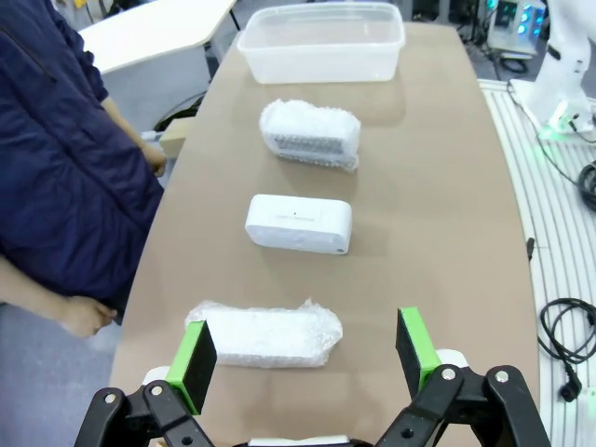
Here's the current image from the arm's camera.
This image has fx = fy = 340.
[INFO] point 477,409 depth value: 0.085 m
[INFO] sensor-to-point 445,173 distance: 0.508 m
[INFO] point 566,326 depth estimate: 0.469 m
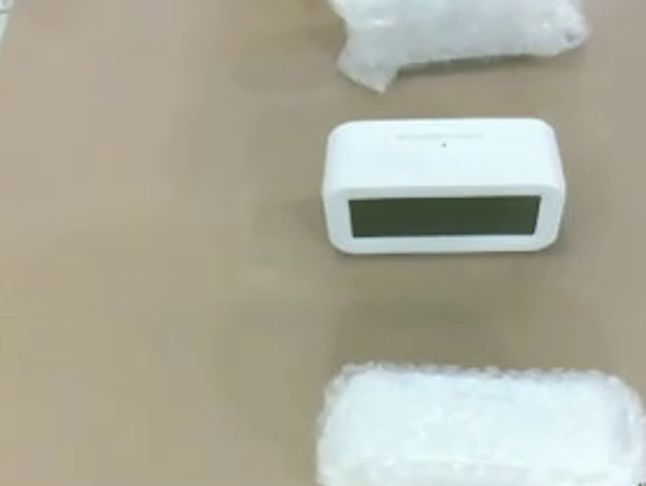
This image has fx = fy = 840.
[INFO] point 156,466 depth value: 0.460 m
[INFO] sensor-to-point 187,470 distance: 0.457 m
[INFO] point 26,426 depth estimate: 0.480 m
